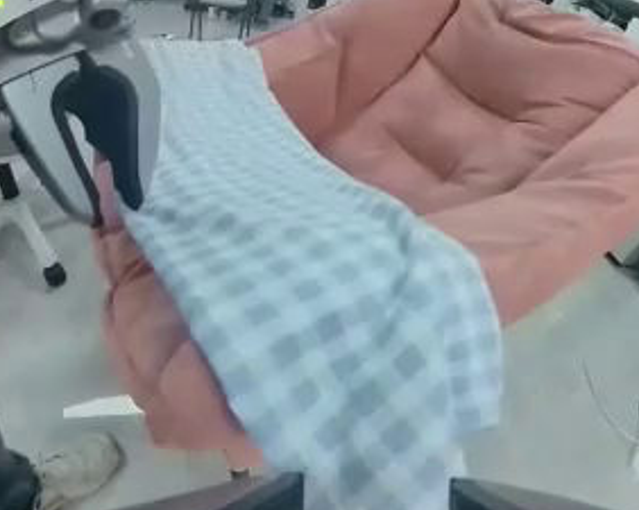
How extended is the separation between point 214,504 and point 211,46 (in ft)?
1.998

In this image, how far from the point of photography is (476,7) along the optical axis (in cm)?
52.0

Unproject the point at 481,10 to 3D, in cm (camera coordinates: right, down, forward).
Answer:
(26.6, -44.9, 51.3)

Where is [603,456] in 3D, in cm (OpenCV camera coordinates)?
(85.7, 59.9, 70.1)

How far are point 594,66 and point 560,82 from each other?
0.059m

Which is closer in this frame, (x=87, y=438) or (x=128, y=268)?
(x=128, y=268)

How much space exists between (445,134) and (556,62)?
0.700 feet

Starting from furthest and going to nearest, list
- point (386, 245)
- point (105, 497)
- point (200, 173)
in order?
point (105, 497) → point (200, 173) → point (386, 245)

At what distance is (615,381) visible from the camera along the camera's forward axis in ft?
3.063

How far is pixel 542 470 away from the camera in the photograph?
670 millimetres

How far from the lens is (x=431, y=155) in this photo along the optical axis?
558 mm

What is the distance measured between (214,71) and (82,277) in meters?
0.707

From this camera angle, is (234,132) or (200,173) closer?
(200,173)

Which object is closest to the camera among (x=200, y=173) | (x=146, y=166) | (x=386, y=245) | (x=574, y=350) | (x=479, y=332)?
(x=479, y=332)

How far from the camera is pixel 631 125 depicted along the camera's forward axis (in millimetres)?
288

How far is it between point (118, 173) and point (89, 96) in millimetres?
56

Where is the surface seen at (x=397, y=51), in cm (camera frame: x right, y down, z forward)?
(13.5, -39.1, 60.3)

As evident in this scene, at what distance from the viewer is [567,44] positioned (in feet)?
1.353

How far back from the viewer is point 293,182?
288 mm

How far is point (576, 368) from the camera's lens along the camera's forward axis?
0.963m

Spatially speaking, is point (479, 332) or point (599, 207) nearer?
point (479, 332)

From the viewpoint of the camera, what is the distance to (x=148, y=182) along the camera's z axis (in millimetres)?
232

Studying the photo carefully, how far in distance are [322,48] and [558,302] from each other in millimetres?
1319
